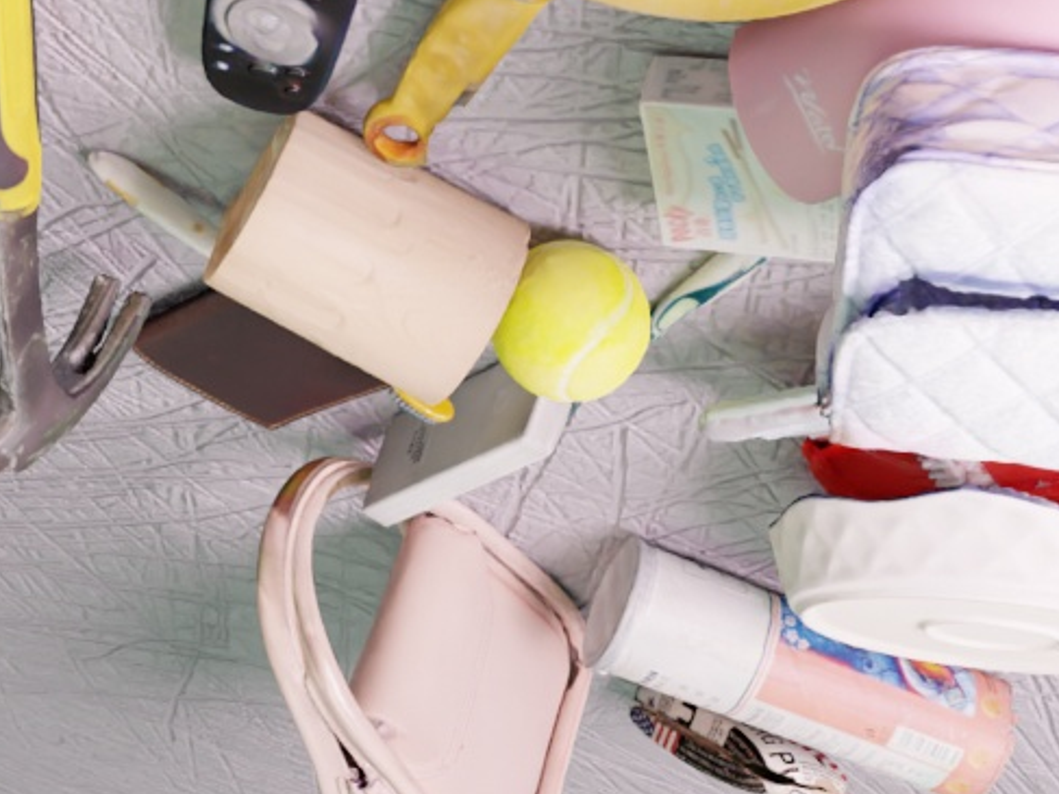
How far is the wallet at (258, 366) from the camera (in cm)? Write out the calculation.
Edges: (156, 304), (342, 405)
Real size: about 9.8 cm
Apparent size = sqrt((342 - 156)^2 + (405 - 304)^2) = 212 px
Focal length: about 2000 px
Distance = focal length * real size / apparent size = 2000 * 9.8 / 212 = 92.5 cm
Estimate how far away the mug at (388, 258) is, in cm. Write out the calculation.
Edges: (242, 188), (497, 328)
Real size: about 11.8 cm
Apparent size = sqrt((497 - 242)^2 + (328 - 188)^2) = 291 px
Distance = focal length * real size / apparent size = 2000 * 11.8 / 291 = 81.1 cm
